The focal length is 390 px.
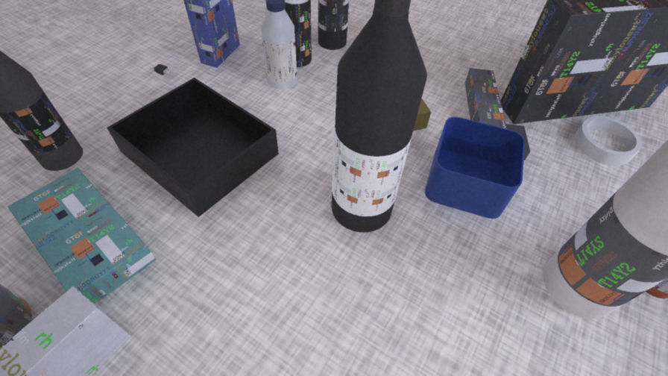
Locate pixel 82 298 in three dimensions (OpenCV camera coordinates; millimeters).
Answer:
(-247, 108, 385)

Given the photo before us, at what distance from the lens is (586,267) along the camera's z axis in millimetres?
430

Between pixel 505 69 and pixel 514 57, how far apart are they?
4.9cm

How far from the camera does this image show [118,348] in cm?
43.9

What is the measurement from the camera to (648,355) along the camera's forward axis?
0.453m

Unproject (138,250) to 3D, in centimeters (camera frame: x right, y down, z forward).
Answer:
(-23.6, 7.5, 47.4)

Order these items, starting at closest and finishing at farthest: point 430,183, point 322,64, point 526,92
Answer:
point 430,183, point 526,92, point 322,64

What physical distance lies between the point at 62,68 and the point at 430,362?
811 mm

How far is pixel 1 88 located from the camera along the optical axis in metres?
0.480

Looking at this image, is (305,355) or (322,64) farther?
(322,64)

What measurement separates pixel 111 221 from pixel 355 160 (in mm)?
321

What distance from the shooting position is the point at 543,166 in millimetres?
628

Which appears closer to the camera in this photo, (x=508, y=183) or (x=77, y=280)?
(x=77, y=280)

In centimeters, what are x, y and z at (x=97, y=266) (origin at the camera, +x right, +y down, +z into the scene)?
(-27.7, 9.2, 46.0)

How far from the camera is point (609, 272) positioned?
0.408 metres

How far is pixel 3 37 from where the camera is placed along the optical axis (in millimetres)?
800

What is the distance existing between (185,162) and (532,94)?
563 mm

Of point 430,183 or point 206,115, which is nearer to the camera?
point 430,183

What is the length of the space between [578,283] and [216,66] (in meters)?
0.683

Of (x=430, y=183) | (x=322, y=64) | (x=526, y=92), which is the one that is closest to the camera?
(x=430, y=183)

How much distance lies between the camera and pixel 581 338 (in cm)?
46.3

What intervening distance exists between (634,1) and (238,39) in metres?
0.665

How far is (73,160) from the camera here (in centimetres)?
59.7
